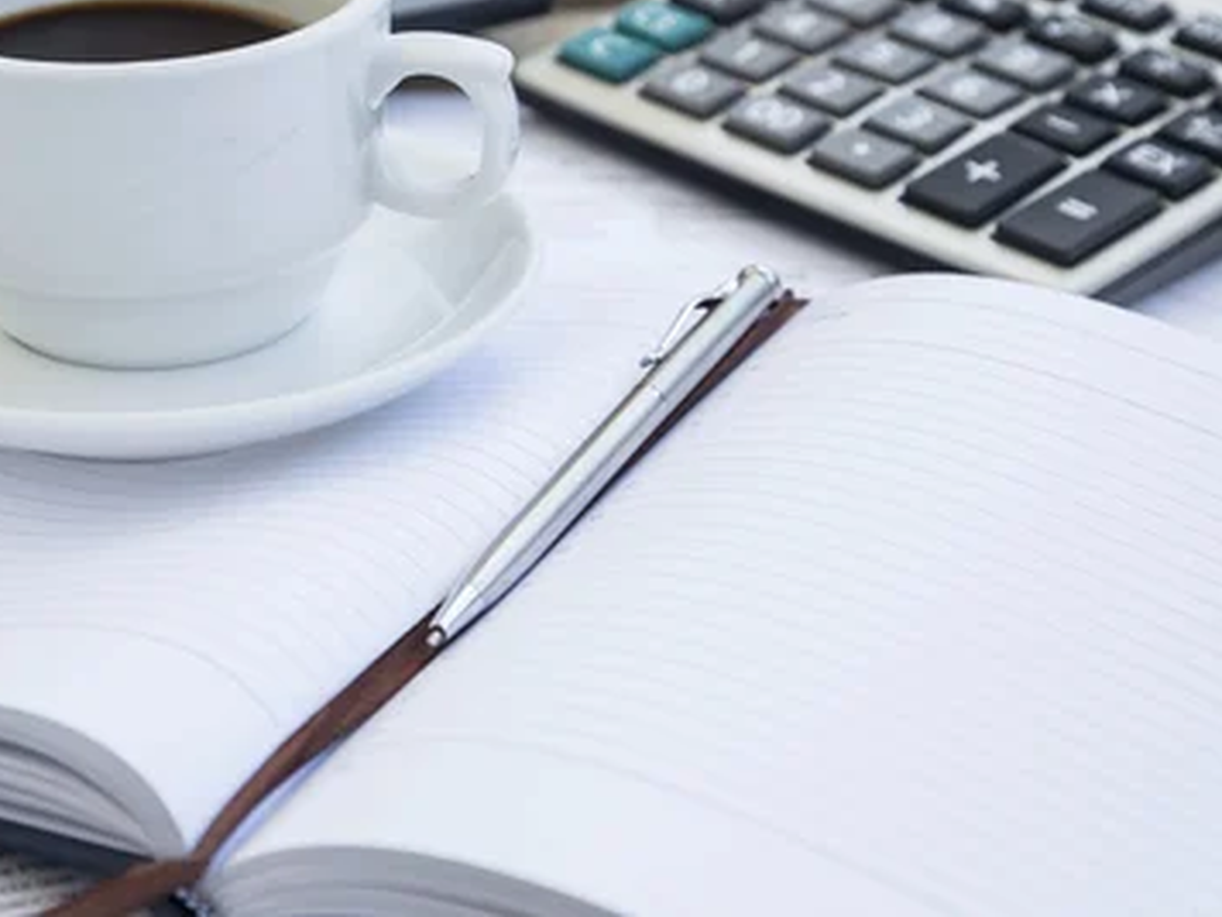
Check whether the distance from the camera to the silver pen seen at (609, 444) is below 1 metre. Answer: Yes
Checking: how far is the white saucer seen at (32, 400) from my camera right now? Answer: About 0.657 metres
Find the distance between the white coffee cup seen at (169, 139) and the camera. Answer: About 0.635 metres
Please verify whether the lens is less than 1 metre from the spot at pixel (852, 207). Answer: Yes
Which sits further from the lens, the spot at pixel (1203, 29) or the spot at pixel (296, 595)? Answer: The spot at pixel (1203, 29)
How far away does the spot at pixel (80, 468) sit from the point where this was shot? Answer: About 0.643 metres
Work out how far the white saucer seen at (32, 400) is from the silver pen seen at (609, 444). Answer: About 0.106 metres
